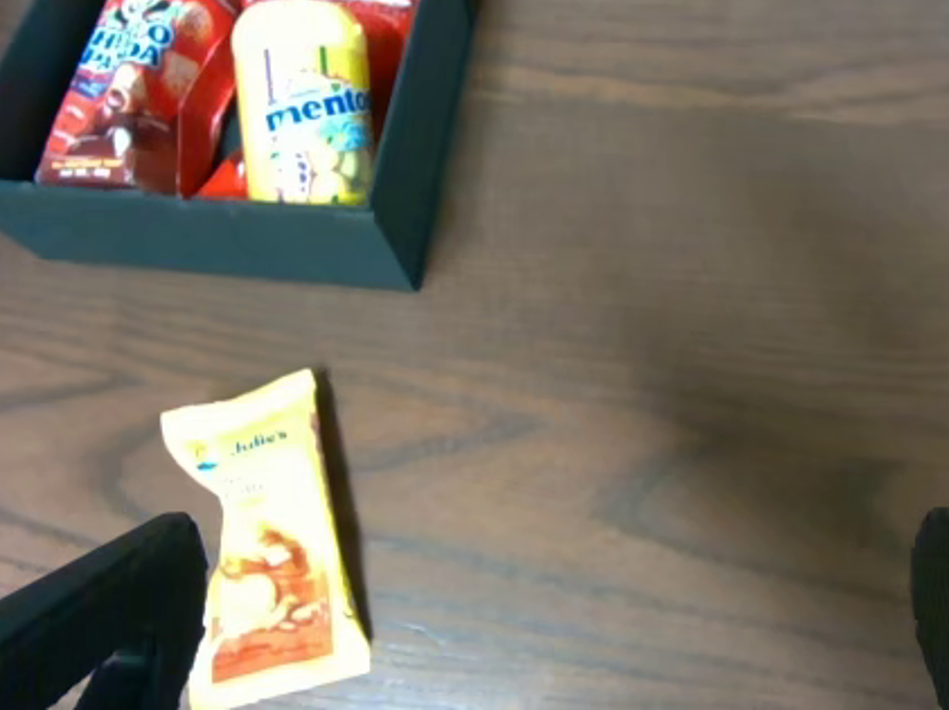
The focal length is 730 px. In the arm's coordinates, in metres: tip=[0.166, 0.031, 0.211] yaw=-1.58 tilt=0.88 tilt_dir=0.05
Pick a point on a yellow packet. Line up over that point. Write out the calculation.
Yellow packet: at (287, 643)
Where the gripper would land: (585, 626)
Gap right in the picture ≈ -0.116 m
Gap up in the picture ≈ -0.008 m
Picture right, in the arm's axes = (cos(yaw), sin(yaw)) = (cos(-1.58), sin(-1.58)) = (-0.009, -1.000)
Picture up, in the arm's axes = (-sin(yaw), cos(yaw)) = (1.000, -0.009)
Move = gap right × picture right + gap up × picture up = -0.116 × (-0.009, -1.000) + (-0.008) × (1.000, -0.009) = (-0.007, 0.116) m
New position = tip + move = (0.166, 0.031) + (-0.007, 0.116) = (0.159, 0.147) m
Distance to move = √((-0.007)² + 0.116²) = 0.116 m
Lined up before the move (within 0.02 m)? 0.116 ≥ 0.02, so no
